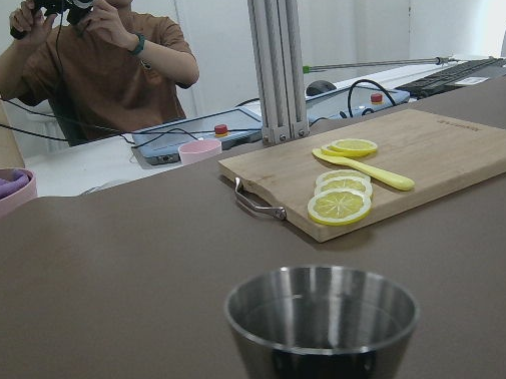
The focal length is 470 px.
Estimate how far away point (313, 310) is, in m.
0.14
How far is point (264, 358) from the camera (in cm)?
10.9
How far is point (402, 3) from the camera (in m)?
2.35
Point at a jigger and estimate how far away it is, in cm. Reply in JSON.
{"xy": [323, 331], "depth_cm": 14.0}
